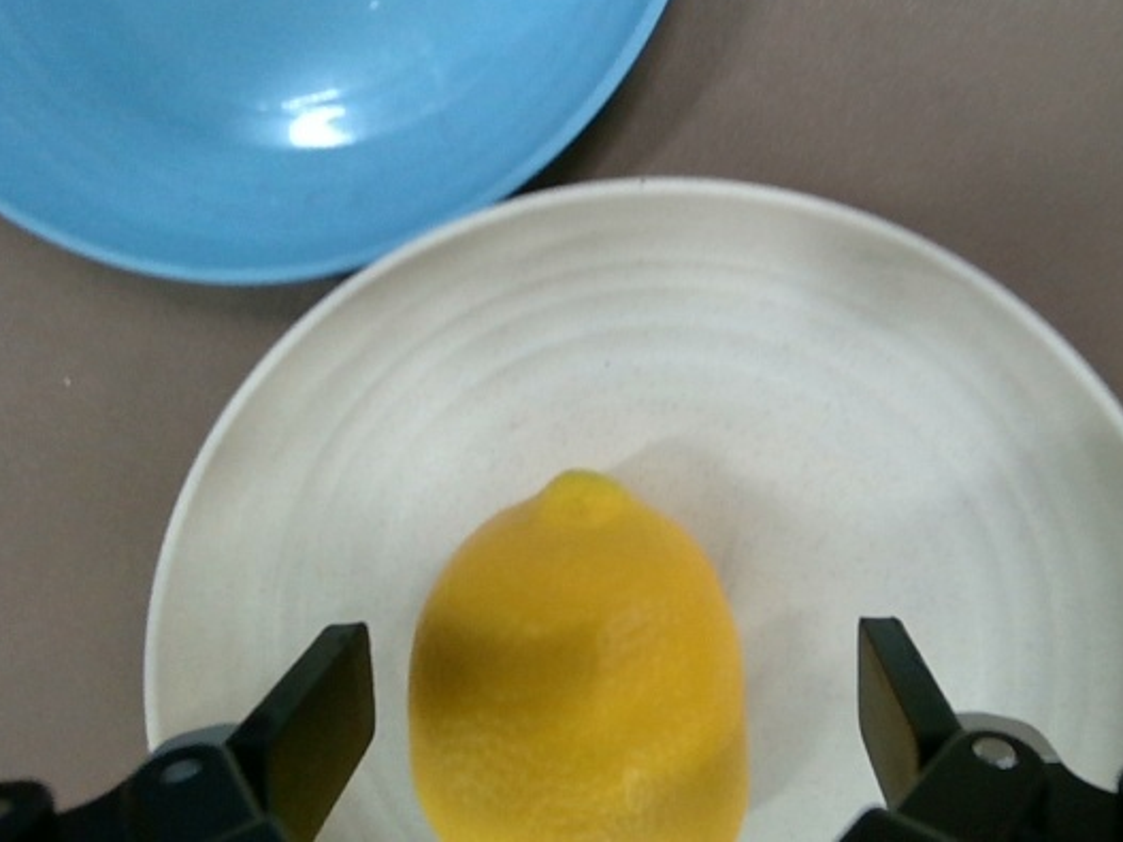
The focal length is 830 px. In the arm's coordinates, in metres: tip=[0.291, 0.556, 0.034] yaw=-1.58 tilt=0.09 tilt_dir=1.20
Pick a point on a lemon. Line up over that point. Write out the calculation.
Lemon: pixel (580, 685)
Spot straight below the gripper: (615, 633)
Error right in the image ≈ -0.002 m
Error up in the image ≈ 0.003 m
Image right, in the arm's axes = (cos(yaw), sin(yaw)) = (cos(-1.58), sin(-1.58)) = (-0.009, -1.000)
Image up, in the arm's axes = (-sin(yaw), cos(yaw)) = (1.000, -0.009)
Move = error right · image right + error up · image up = -0.002 · (-0.009, -1.000) + 0.003 · (1.000, -0.009) = (0.003, 0.002) m
New position = tip + move = (0.291, 0.556) + (0.003, 0.002) = (0.294, 0.558) m
Length of the move = √(0.003² + 0.002²) = 0.004 m
Lined up already (within 0.02 m)? 0.004 < 0.02, so yes
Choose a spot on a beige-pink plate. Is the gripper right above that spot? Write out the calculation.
Beige-pink plate: pixel (879, 374)
Spot straight below the gripper: (615, 633)
Error right in the image ≈ 0.054 m
Error up in the image ≈ 0.049 m
Image right, in the arm's axes = (cos(yaw), sin(yaw)) = (cos(-1.58), sin(-1.58)) = (-0.009, -1.000)
Image up, in the arm's axes = (-sin(yaw), cos(yaw)) = (1.000, -0.009)
Move = error right · image right + error up · image up = 0.054 · (-0.009, -1.000) + 0.049 · (1.000, -0.009) = (0.049, -0.054) m
New position = tip + move = (0.291, 0.556) + (0.049, -0.054) = (0.340, 0.502) m
Length of the move = √(0.049² + (-0.054)²) = 0.073 m
Lined up (within 0.02 m)? 0.073 ≥ 0.02, so no
